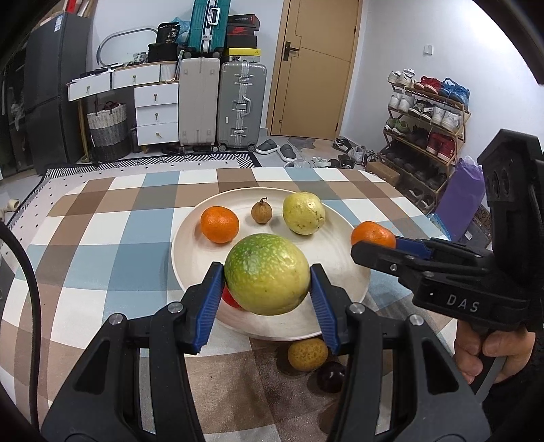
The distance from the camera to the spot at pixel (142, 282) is 0.6 feet.
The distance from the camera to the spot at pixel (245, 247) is 0.4 feet.
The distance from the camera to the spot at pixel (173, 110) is 5.1 feet.
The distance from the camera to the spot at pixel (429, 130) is 4.3 feet.
